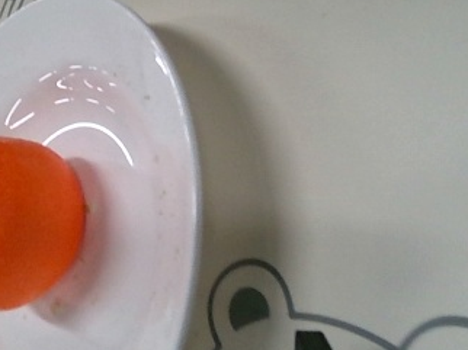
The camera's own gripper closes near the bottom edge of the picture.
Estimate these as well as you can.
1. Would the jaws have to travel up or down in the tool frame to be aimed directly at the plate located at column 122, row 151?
Go up.
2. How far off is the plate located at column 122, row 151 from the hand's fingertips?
About 9.6 centimetres from the plate located at column 122, row 151.
